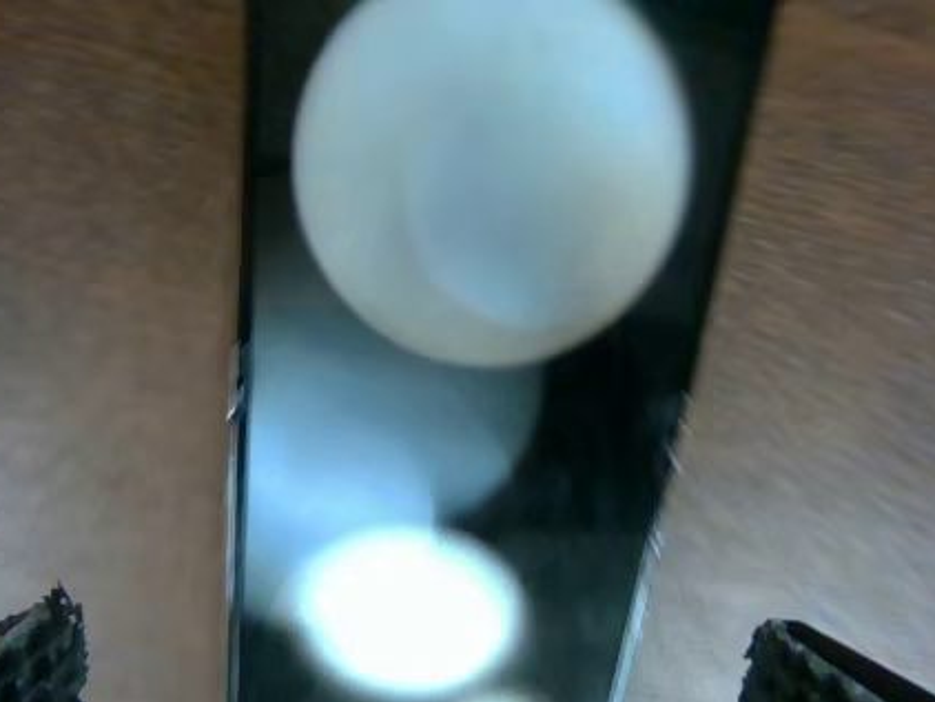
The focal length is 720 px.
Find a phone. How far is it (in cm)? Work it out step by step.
Pixel: (446, 488)
Edge pixels: (236, 383), (686, 401)
Size in the image = √((686 − 236)² + (401 − 383)²) = 450 px
Physical size ≈ 7.5 cm
Depth = focal length × physical size ÷ size in the image = 720 × 7.5 ÷ 450 = 12.0 cm
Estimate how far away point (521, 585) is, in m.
0.129
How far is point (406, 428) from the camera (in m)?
0.121
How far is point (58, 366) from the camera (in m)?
0.125
